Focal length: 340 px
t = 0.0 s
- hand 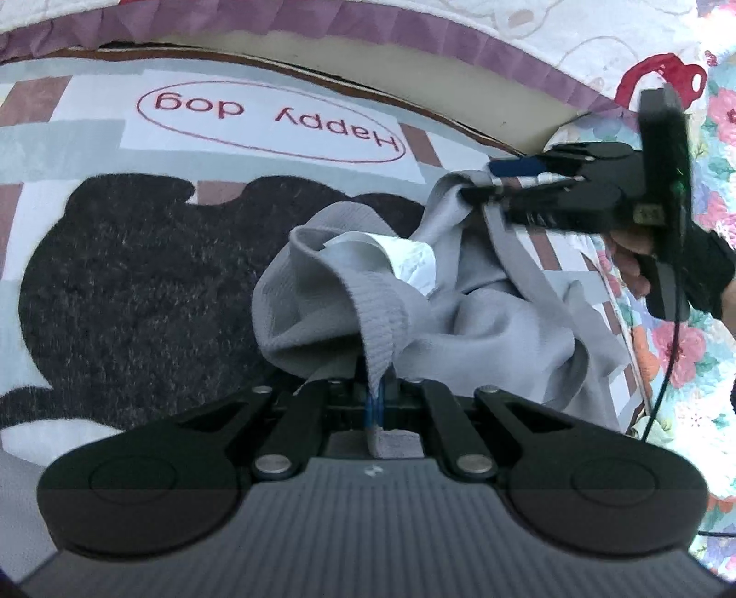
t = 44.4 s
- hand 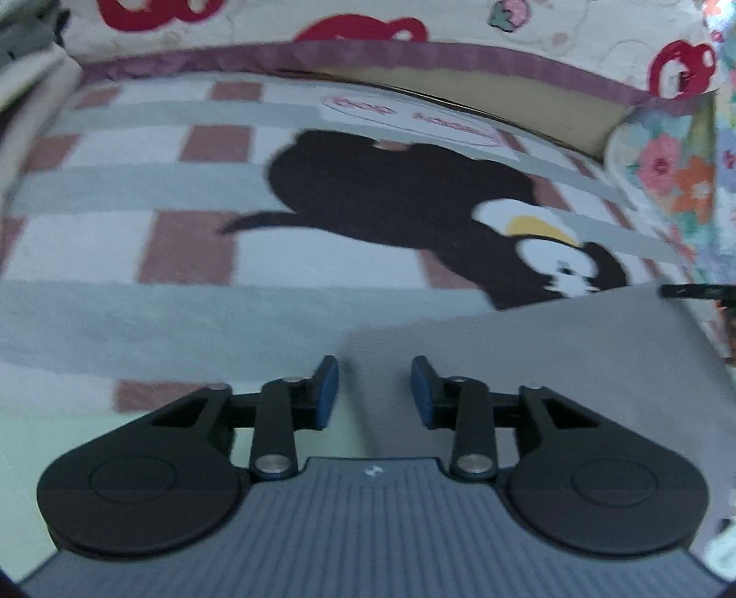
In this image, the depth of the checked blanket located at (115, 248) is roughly 19.8 centimeters.
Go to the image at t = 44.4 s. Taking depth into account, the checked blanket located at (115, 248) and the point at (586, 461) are 28.0 centimeters apart.
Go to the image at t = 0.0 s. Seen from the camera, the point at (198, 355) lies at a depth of 15.7 centimeters.
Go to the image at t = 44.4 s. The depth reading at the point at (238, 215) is 24.6 centimeters.
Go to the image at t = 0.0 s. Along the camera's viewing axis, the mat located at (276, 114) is 27.3 centimeters out.
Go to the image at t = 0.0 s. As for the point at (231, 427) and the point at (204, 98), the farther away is the point at (204, 98).
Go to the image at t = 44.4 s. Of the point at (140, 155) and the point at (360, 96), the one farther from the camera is the point at (360, 96).
